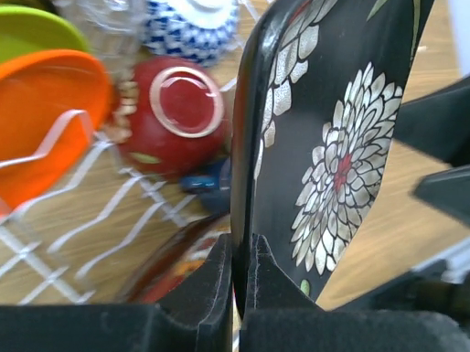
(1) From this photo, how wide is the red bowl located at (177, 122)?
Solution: 86 millimetres.
